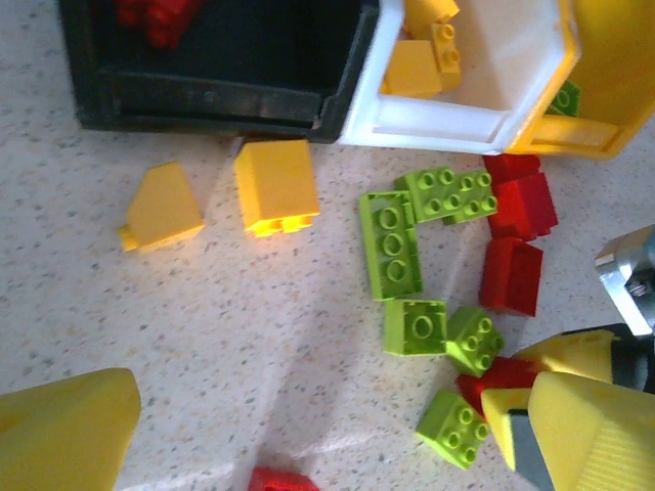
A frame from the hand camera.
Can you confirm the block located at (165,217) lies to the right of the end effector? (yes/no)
No.
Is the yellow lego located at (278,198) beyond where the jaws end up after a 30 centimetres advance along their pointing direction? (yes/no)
No.
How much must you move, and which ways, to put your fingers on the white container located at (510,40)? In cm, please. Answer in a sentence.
In the tool frame, the white container located at (510,40) is offset from the fingertips by 10.6 centimetres to the right, 7.5 centimetres up and 20.6 centimetres forward.
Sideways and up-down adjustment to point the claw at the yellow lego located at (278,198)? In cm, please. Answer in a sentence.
For the TCP to aim directly at the yellow lego located at (278,198), the required in-plane correction is 2.7 centimetres to the left and 0.6 centimetres up.
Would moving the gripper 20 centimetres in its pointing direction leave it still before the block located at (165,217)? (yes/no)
No.
